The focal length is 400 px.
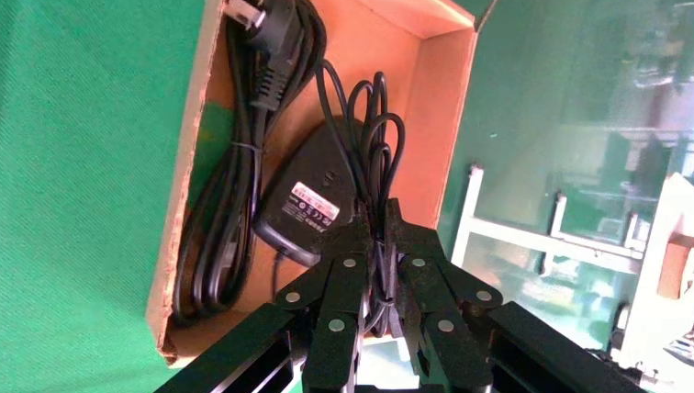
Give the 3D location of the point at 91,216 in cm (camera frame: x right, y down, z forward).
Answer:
(-13.5, 1.0, 21.0)

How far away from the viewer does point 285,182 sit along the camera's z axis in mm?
260

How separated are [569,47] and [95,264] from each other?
0.583 metres

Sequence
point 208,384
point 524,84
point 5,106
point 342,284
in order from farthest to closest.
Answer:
point 524,84, point 5,106, point 342,284, point 208,384

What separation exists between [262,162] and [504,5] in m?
0.317

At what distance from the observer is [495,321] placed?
0.302ft

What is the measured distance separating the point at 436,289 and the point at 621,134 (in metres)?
0.804

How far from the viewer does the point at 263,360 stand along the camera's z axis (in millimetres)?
88

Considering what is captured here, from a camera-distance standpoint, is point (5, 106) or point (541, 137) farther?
point (541, 137)

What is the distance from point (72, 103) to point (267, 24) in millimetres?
104

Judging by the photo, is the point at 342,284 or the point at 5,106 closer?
the point at 342,284

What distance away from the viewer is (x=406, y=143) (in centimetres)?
34.0

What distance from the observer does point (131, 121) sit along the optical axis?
215 millimetres

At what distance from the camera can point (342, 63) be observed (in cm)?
29.3

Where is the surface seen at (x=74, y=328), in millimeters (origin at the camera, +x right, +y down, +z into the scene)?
(-148, 71, 214)

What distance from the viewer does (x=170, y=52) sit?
0.725 feet

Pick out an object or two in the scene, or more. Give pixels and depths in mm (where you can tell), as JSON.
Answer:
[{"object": "power cord", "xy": [232, 218]}, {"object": "mouse", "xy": [311, 195], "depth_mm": 269}]

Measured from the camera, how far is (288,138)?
10.78 inches
